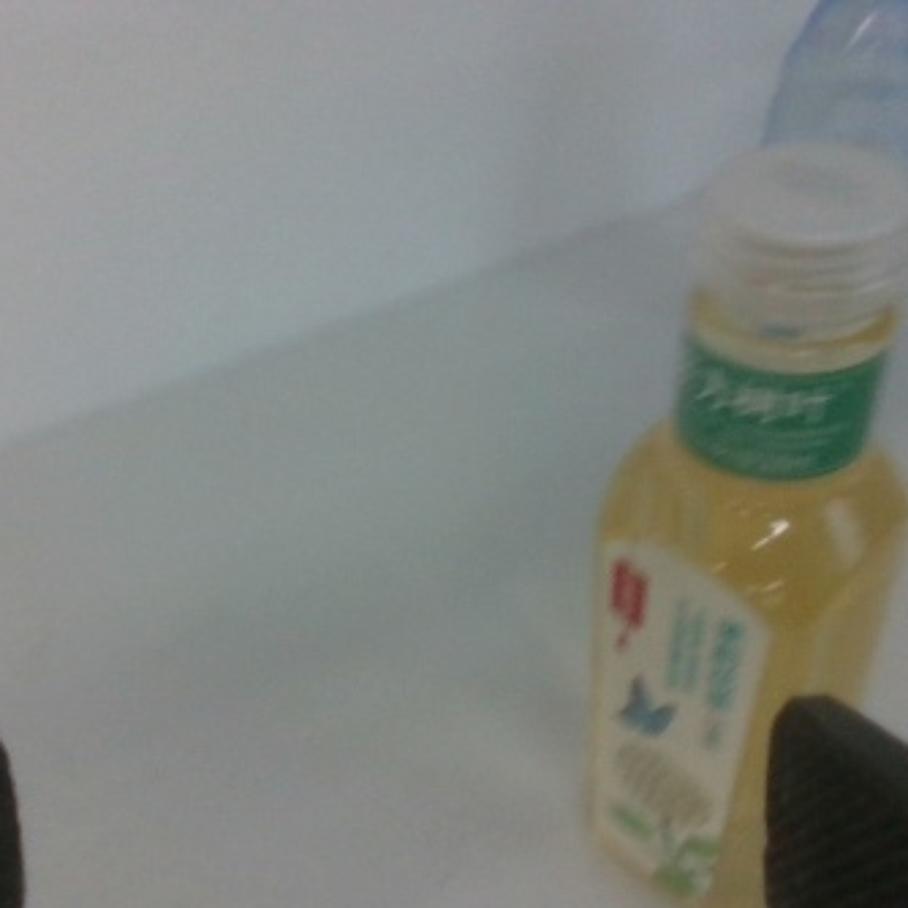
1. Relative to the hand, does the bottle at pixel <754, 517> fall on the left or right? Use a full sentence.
Relative to my fingers, the bottle at pixel <754, 517> is on my right.
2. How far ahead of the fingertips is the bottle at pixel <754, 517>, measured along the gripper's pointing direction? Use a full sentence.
The forward offset of the bottle at pixel <754, 517> from the gripper's fingertips along the tool axis is 14.6 cm.
